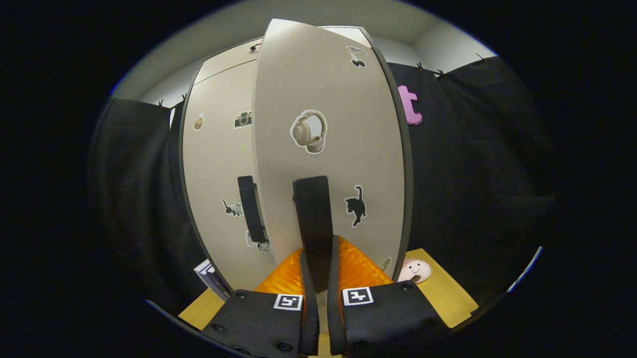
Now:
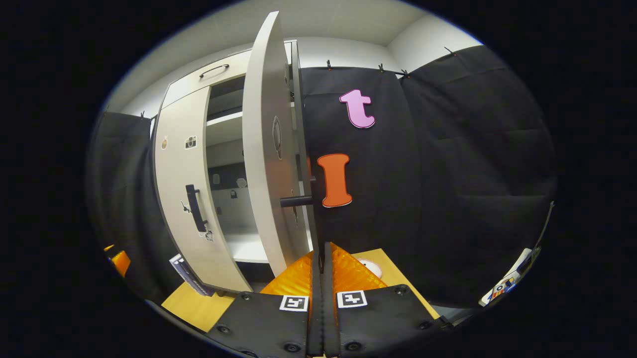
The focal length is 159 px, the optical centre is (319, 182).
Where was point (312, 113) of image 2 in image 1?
hidden
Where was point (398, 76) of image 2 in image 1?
[436, 76]
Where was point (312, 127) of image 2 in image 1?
hidden
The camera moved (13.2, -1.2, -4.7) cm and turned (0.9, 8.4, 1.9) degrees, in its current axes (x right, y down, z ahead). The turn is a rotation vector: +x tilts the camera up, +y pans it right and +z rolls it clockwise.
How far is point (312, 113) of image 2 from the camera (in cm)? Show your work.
Same point in image 1: hidden, so can't triangulate
Depth ≈ 79.9 cm
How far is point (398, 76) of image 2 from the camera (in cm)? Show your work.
Same point in image 1: (436, 76)
Lens distortion: too large to triangulate
Depth ≈ 84.7 cm
